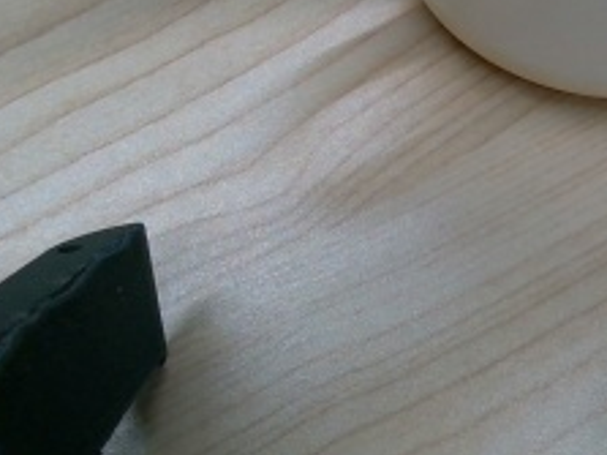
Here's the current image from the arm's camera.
depth from camera for pixel (472,192)
Reply in plain English.
The camera sees pixel (472,192) at a depth of 10.5 centimetres.
Checking: how far is pixel (319,132) from my camera right now? Reply in plain English.
The camera is separated from pixel (319,132) by 11.4 centimetres.
distance from camera to pixel (513,167)? Reply in plain English.
In this image, the depth of pixel (513,167) is roughly 10.5 centimetres.
Need the closer of pixel (428,232) and pixel (352,1) to the camera. Reply in plain English.
Measured from the camera, the closer of pixel (428,232) and pixel (352,1) is pixel (428,232).
Would you say pixel (300,134) lies more than 28 centimetres from where the camera is? (yes/no)
no
How far is pixel (259,371) from where the picture was taken? Reply in plain English.
The estimated depth of pixel (259,371) from the camera is 9.7 centimetres.
